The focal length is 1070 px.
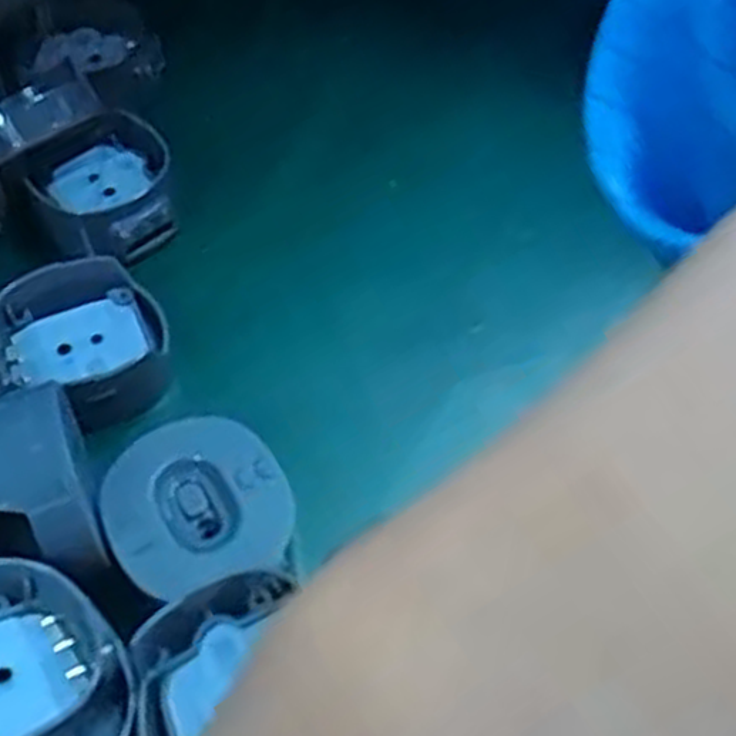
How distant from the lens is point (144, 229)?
0.18m

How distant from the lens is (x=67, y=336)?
172mm

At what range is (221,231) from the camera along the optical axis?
197 millimetres

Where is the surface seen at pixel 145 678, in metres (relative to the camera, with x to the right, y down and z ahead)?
(-0.027, 0.037, 0.133)

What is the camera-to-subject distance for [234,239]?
0.645 feet

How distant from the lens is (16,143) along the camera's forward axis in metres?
0.18

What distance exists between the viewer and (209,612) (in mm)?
135

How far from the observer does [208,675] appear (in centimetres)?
13.1

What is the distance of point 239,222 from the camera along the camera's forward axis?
199mm

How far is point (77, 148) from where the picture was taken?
199 millimetres
